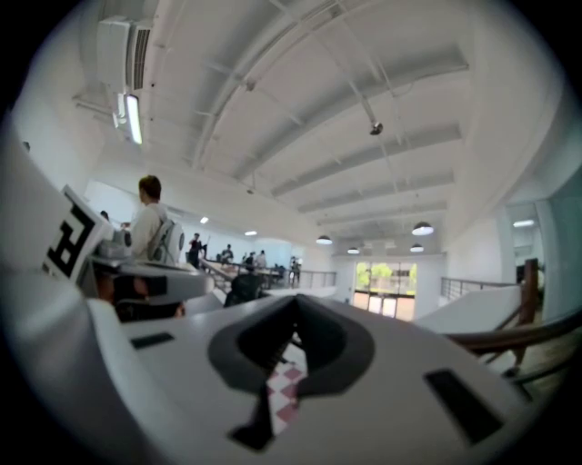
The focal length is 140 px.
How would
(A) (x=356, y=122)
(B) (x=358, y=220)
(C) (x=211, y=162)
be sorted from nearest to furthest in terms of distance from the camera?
(A) (x=356, y=122), (C) (x=211, y=162), (B) (x=358, y=220)

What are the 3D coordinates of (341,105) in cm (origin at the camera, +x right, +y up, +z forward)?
(74.6, 198.4, 167.1)

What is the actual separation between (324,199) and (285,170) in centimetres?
201.8

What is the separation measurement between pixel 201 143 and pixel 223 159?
933mm

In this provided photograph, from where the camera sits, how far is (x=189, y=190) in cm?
347.1

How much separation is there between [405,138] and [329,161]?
1.857 m

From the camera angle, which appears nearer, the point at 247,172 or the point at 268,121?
the point at 268,121

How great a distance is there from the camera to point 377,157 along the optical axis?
2.632m

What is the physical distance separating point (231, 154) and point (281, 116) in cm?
179.0

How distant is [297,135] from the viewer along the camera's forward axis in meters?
2.334

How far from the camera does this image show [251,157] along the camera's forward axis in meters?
3.227

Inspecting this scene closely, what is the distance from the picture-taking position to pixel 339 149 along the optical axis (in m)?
2.851

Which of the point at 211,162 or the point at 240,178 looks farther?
the point at 240,178

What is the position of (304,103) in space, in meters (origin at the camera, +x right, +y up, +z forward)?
(0.162, 2.157, 1.845)

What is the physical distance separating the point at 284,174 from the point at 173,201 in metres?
3.452

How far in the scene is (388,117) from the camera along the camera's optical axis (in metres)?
1.766

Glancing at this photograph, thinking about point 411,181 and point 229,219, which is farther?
point 229,219

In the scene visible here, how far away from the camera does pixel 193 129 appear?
7.213 ft

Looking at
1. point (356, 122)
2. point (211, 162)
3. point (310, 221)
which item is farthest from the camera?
point (310, 221)

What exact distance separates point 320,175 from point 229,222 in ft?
10.623

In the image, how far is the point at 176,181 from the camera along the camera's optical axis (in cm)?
319.9

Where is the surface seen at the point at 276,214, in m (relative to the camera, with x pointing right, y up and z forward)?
(-0.722, 0.618, 5.509)

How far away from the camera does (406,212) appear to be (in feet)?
13.971
